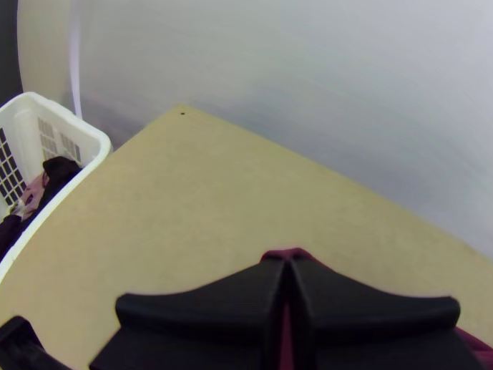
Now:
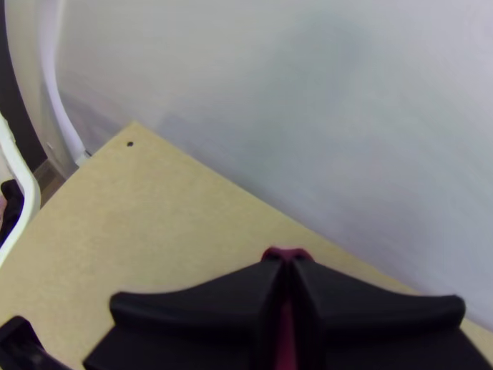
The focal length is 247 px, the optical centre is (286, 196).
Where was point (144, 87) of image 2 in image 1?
[178, 87]
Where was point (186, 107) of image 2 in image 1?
[210, 99]
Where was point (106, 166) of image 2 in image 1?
[170, 123]
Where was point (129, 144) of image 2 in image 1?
[182, 113]
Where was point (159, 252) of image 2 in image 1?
[214, 159]
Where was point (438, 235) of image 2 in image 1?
[384, 164]
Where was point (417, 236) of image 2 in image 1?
[370, 167]
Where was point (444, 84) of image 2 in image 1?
[360, 65]
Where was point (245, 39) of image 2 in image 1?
[252, 53]
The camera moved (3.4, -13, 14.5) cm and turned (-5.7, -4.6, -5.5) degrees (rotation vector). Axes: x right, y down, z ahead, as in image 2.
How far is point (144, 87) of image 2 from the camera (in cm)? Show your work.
In image 1: (178, 87)
Lens distortion: too large to triangulate
Estimated depth ≈ 27.1 cm
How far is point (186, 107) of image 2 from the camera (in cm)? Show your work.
In image 1: (210, 99)
Lens distortion: too large to triangulate
Estimated depth ≈ 27.3 cm
